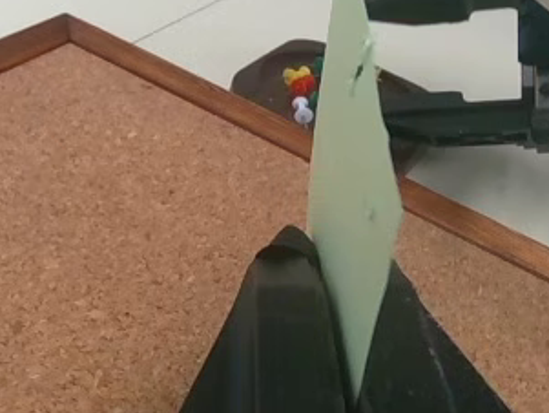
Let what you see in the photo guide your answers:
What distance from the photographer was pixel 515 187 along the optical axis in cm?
32.2

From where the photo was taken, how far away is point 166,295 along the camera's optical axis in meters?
0.21

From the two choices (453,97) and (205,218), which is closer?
(205,218)

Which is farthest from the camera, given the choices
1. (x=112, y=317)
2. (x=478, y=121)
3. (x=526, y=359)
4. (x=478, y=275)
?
(x=478, y=121)

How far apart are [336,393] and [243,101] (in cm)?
25.0

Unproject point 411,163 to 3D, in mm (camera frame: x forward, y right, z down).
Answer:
(312, 59, -18)

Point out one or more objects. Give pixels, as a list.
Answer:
- green note [352,123]

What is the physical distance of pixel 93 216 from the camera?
0.23 m

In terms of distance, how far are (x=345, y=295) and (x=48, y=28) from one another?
27.9 centimetres

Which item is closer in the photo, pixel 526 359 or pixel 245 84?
pixel 526 359

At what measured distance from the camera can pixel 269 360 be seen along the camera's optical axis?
66 millimetres

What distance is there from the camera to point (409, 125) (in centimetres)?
29.5

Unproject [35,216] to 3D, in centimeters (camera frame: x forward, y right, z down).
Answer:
(22.5, -7.5, 0.3)

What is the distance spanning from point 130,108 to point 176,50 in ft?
0.28

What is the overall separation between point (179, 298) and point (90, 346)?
31 mm

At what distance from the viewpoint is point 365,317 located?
7.1cm

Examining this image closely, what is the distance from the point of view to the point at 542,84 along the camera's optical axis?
0.26 m

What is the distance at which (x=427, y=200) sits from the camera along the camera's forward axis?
0.28 m
